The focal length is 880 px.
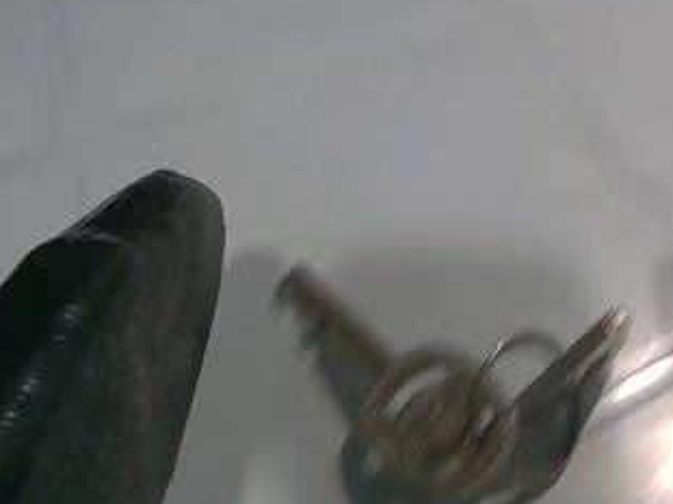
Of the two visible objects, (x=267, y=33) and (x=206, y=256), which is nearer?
(x=206, y=256)

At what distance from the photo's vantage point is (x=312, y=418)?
147mm

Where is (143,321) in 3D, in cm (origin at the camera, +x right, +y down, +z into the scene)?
(-1.7, 0.6, 8.0)

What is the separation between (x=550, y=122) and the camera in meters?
0.20

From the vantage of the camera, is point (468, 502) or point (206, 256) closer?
point (206, 256)

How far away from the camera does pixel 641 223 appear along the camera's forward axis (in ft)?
0.57

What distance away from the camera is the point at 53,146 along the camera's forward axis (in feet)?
0.65

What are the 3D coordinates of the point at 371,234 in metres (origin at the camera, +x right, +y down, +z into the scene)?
(0.007, -0.004, 0.174)

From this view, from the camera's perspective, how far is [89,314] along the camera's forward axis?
7.2 centimetres

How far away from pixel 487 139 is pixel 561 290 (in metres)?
0.05

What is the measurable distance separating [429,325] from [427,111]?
0.06 metres

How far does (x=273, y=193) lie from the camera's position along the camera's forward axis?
18.4 cm

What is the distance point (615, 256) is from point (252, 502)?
8.2 cm

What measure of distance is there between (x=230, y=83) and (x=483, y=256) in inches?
3.11

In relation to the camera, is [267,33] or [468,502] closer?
[468,502]

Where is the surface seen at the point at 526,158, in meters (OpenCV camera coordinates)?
(0.042, -0.021, 0.188)

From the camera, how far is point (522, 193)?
0.592 feet

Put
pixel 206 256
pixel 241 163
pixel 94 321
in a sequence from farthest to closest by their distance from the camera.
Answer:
1. pixel 241 163
2. pixel 206 256
3. pixel 94 321

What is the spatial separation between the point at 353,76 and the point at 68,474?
155 mm

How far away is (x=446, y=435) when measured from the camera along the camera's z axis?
13.9 cm

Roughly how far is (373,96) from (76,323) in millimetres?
143

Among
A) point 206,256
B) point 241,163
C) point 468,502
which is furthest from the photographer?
point 241,163

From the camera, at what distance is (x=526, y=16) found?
22.5 centimetres
